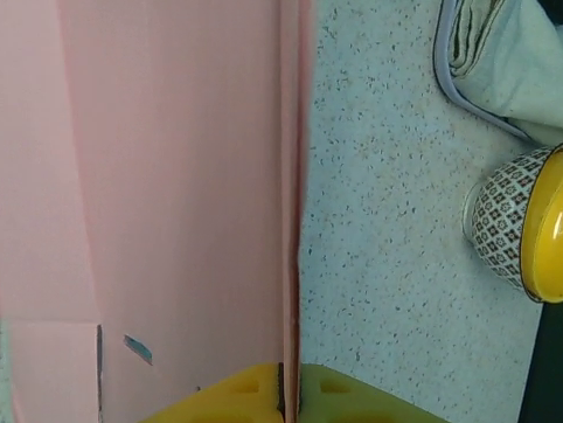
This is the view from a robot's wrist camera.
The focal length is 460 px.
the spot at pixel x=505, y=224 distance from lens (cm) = 31
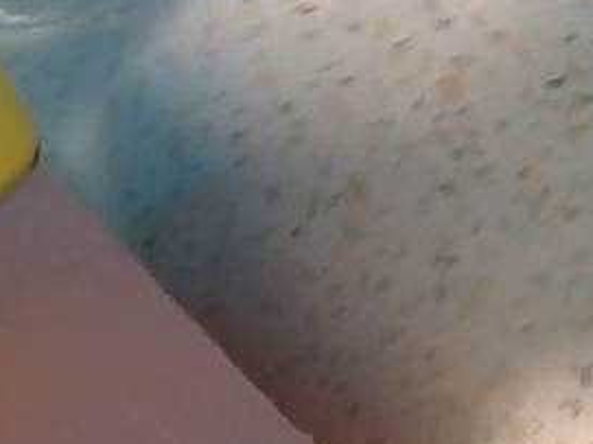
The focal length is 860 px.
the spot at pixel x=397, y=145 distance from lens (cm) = 13
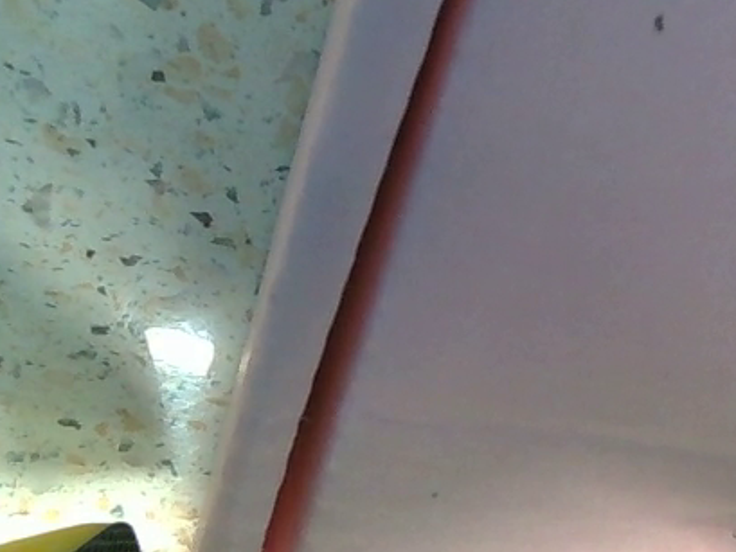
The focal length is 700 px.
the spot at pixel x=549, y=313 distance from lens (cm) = 9
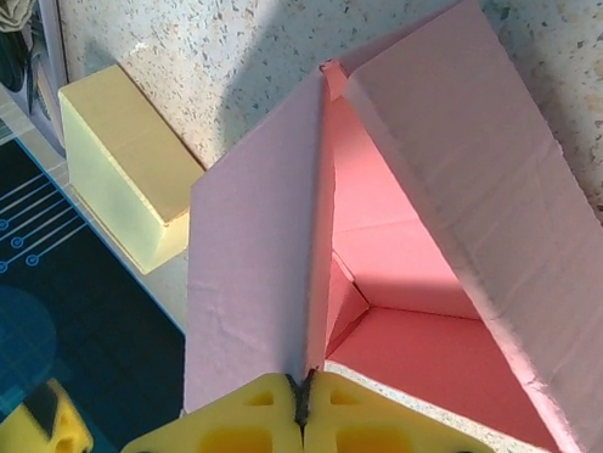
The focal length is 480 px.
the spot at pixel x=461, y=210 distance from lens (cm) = 10
